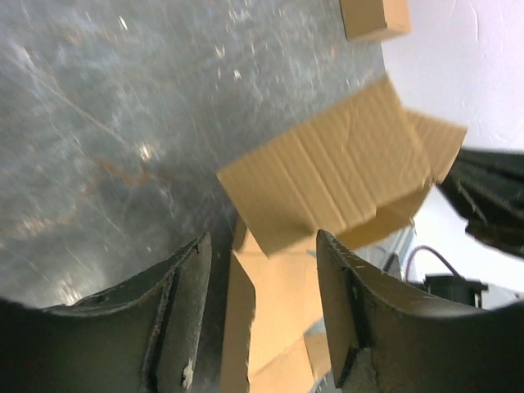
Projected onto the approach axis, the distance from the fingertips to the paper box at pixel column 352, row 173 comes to 20 millimeters.
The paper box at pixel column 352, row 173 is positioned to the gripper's right.
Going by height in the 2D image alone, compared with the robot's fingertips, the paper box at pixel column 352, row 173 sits higher.
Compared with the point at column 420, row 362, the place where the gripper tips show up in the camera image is higher.
